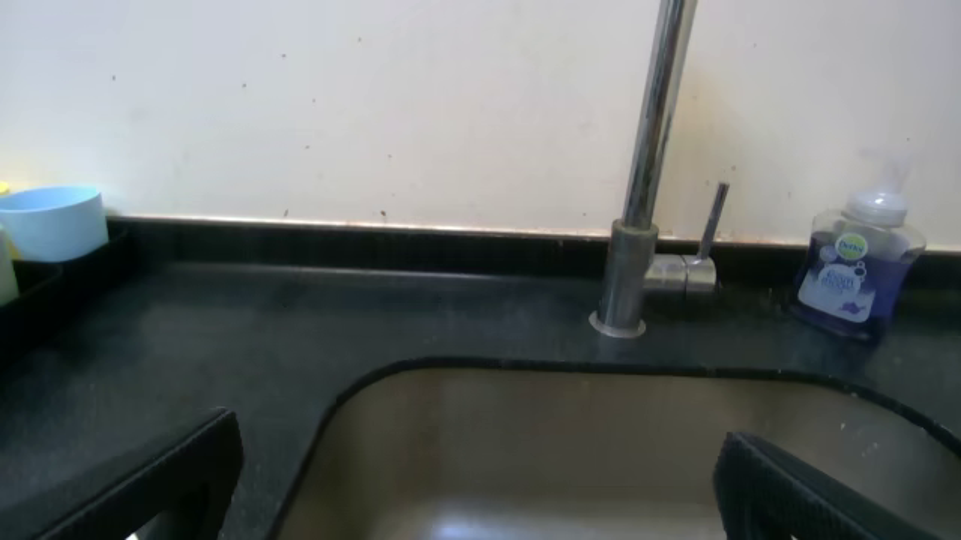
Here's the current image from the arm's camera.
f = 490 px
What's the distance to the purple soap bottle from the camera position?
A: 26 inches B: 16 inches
B
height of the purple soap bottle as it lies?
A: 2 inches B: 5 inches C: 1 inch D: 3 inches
B
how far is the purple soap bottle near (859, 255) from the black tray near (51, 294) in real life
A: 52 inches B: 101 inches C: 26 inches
C
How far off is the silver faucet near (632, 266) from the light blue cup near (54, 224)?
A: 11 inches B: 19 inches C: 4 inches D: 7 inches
B
